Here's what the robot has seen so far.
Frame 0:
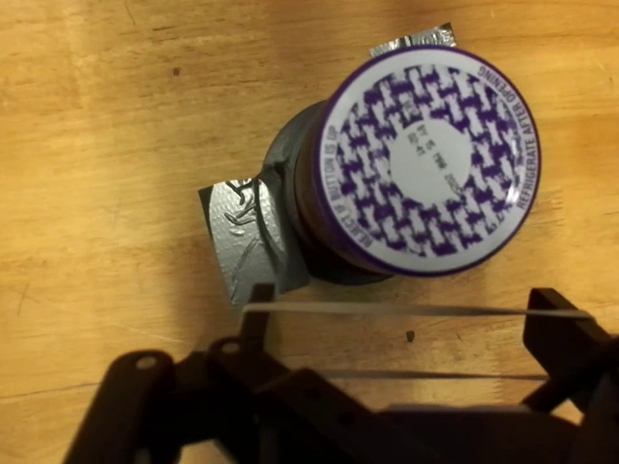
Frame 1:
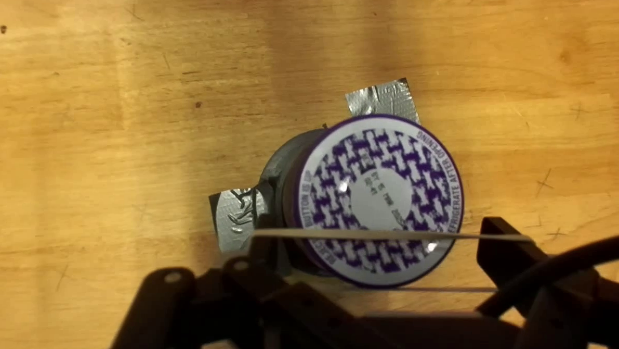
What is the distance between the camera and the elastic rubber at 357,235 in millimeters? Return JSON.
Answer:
{"result_mm": 142}
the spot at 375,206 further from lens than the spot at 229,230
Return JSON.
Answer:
{"result": false}
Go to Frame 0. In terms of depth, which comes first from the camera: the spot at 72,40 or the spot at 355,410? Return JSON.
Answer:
{"result": "spot at 355,410"}
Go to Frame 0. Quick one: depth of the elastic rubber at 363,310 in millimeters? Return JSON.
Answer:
{"result_mm": 270}
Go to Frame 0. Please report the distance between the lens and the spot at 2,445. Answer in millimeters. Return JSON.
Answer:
{"result_mm": 257}
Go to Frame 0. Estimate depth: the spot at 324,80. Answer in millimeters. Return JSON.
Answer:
{"result_mm": 265}
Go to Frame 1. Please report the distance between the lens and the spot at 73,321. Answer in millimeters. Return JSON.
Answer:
{"result_mm": 255}
